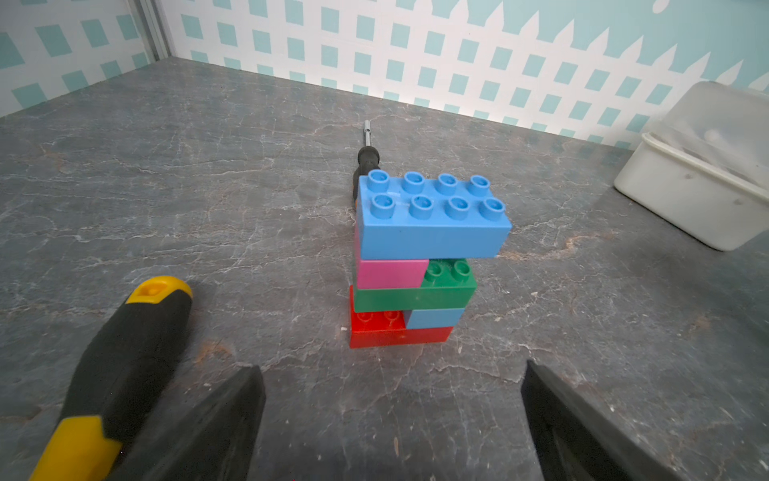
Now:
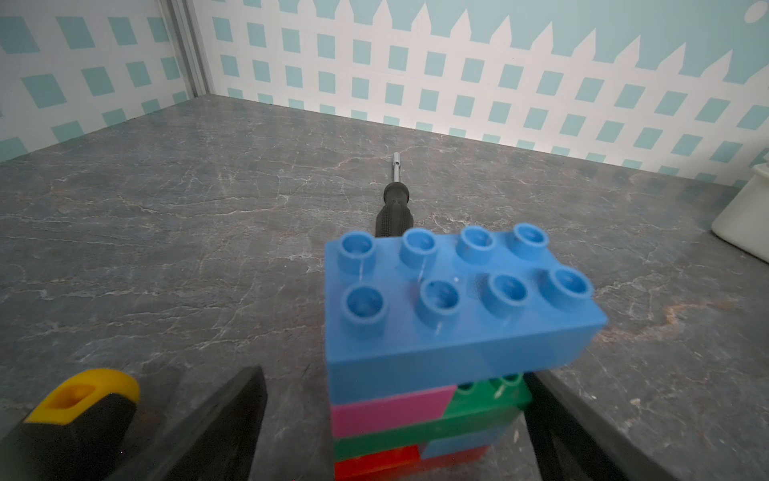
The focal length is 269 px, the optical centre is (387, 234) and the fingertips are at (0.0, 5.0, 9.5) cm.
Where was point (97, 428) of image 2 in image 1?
[175, 308]
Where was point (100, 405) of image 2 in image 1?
[173, 295]
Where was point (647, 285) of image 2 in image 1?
[558, 224]
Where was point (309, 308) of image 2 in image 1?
[304, 244]
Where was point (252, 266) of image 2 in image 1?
[253, 215]
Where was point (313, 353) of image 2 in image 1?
[312, 272]
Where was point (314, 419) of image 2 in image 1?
[318, 310]
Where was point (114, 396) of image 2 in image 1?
[180, 291]
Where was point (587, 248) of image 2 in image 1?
[519, 199]
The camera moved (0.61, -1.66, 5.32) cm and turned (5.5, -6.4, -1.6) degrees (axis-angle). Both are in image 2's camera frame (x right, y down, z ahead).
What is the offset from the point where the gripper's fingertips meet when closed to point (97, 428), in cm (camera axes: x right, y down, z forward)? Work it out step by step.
Match in image 1: (175, 308)
Lens distortion: small
Corrected for the turn = (175, 308) rotated by (-5.5, 6.4, 1.6) degrees = (213, 324)
Parallax in x = 213 − 97 = 116 px
Pixels from centre = 213 − 387 = -174 px
Depth = (focal length × move right − pixels from centre × move ahead) ÷ parallax = (269 × 0.61 − (-174) × 5.32) ÷ 116 = (164.09 − (-925.68)) ÷ 116 = 1089.77 ÷ 116 = 9.4 cm
Right of the camera ≈ -10.2 cm
Down from the camera ≈ 6.4 cm
From the fingertips = (right, down, depth) − fingertips = (-10.2, 6.4, 9.4) − (0.0, 5.0, 9.5) = (-10.2, 1.4, -0.1) cm
Would closing now pinch that exact spot? no
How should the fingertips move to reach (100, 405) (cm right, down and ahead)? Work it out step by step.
Match in image 1: (173, 295)
Lens distortion: small
Corrected for the turn = (173, 295) rotated by (-5.5, 6.4, 1.6) degrees = (212, 312)
Parallax in x = 212 − 100 = 112 px
Pixels from centre = 212 − 387 = -175 px
Depth = (focal length × move right − pixels from centre × move ahead) ÷ parallax = (269 × 0.61 − (-175) × 5.32) ÷ 112 = (164.09 − (-931)) ÷ 112 = 1095.09 ÷ 112 = 9.8 cm
Right of the camera ≈ -10.6 cm
Down from the camera ≈ 5.9 cm
From the fingertips = (right, down, depth) − fingertips = (-10.6, 5.9, 9.8) − (0.0, 5.0, 9.5) = (-10.6, 0.9, 0.3) cm
Would closing now pinch that exact spot? no
